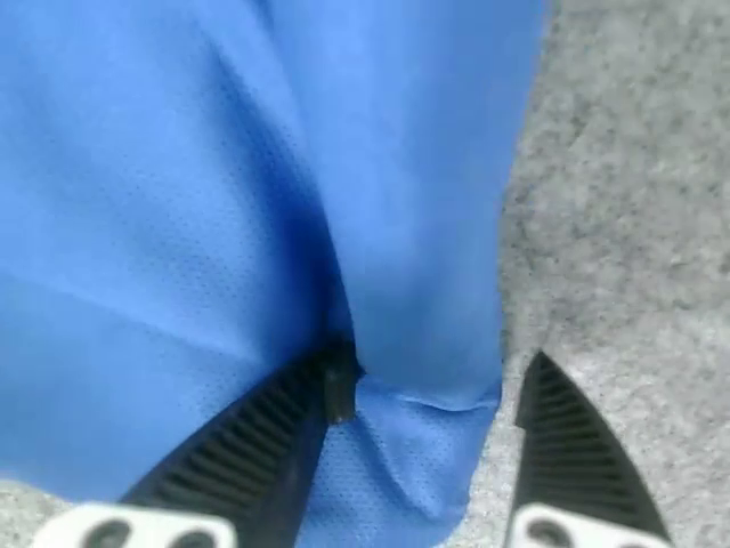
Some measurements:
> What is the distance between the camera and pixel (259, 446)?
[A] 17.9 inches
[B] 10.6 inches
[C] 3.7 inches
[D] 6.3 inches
C
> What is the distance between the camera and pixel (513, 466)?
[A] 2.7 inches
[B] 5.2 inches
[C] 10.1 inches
B
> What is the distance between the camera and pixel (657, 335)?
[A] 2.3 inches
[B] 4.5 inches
B
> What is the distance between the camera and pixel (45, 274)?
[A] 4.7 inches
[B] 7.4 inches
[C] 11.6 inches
A
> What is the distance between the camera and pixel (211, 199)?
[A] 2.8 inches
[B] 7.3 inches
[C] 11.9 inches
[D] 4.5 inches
D
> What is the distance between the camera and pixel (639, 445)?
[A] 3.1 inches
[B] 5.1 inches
B
